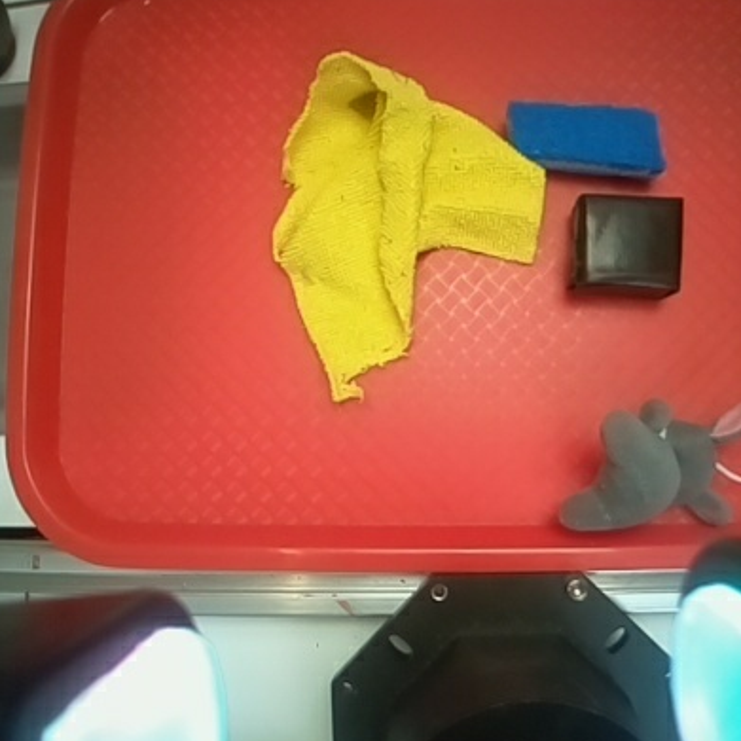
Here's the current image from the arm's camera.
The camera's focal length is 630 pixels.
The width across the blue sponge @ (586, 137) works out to 3.1cm.
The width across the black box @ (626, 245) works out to 4.8cm.
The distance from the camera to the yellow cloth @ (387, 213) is 27.2cm.
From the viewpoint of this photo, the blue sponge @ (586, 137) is 28.2cm away.
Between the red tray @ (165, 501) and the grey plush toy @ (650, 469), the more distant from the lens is the red tray.
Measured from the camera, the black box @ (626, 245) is 27.3cm away.
